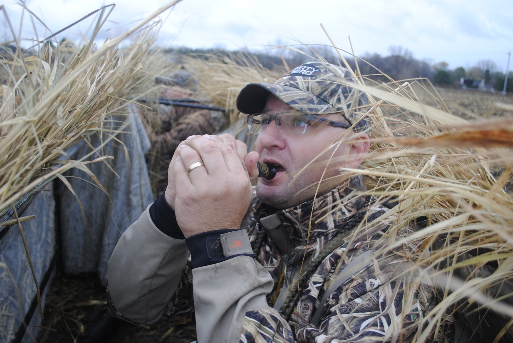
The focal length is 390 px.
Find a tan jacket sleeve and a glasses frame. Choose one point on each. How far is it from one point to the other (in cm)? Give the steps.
Tan jacket sleeve: pixel (145, 271), depth: about 65.3 cm
Glasses frame: pixel (306, 117), depth: about 72.3 cm
Difference across the image: about 38.8 cm
Depth difference = 72.3 - 65.3 = 7.0 cm
Total distance = sqrt(difference across the image^2 + depth difference^2) = sqrt(38.8^2 + 7.0^2) = 39.4 cm
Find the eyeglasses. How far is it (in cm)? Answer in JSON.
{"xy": [288, 122], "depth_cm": 74.3}
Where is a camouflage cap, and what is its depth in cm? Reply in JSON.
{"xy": [310, 93], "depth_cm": 73.5}
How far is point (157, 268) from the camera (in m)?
0.66
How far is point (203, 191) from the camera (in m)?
0.55
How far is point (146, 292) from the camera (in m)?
0.67
